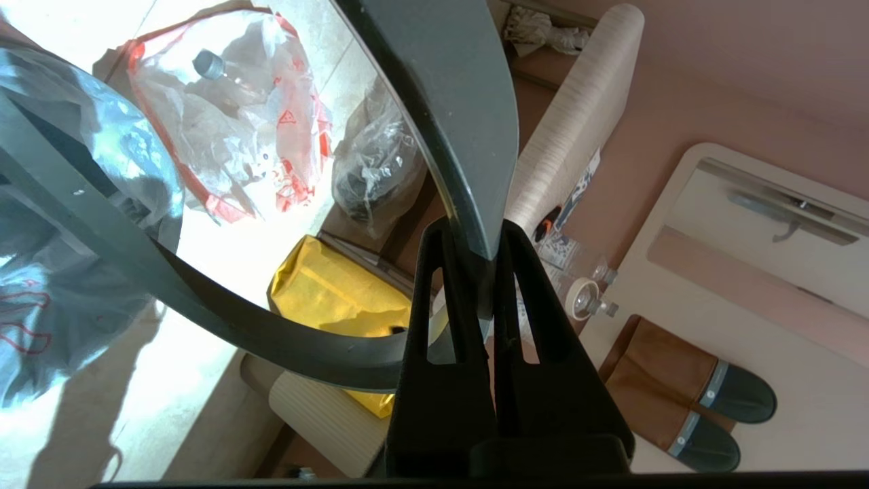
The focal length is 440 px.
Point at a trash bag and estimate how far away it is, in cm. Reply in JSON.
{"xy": [378, 172], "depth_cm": 82.0}
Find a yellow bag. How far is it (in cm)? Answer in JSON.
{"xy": [327, 294], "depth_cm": 84.9}
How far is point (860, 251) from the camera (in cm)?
90.9
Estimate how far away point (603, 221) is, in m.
1.057
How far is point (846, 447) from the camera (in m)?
0.846
